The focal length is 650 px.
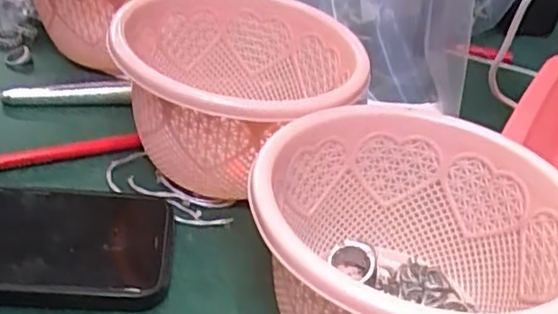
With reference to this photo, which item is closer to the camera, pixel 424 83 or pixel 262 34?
pixel 262 34

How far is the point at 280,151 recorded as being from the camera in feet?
1.044

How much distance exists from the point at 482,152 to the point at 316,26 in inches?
5.49

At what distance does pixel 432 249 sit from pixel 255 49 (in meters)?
0.178

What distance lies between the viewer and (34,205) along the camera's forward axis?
35.4cm

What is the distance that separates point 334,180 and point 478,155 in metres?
0.075

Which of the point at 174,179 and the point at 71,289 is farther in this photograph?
the point at 174,179

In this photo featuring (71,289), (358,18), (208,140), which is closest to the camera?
(71,289)

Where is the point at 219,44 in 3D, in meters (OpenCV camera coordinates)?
(-0.040, -0.076, 0.442)

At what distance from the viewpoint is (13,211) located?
1.138 ft

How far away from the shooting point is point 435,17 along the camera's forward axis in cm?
54.0

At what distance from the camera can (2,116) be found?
1.450 ft

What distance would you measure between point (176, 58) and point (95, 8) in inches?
2.55

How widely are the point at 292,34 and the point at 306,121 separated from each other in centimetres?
11.8

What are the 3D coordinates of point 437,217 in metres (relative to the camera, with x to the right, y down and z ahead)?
(0.088, 0.034, 0.366)

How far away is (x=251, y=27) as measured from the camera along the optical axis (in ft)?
1.421

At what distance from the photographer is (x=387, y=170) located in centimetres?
36.3

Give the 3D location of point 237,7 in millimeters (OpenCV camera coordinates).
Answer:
(-27, -97, 425)

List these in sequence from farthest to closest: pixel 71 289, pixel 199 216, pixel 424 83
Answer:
pixel 424 83, pixel 199 216, pixel 71 289

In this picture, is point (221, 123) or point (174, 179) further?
point (174, 179)

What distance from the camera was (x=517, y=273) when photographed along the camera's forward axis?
33.2cm

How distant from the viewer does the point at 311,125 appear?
0.332 metres

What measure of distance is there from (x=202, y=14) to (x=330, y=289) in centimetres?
24.1
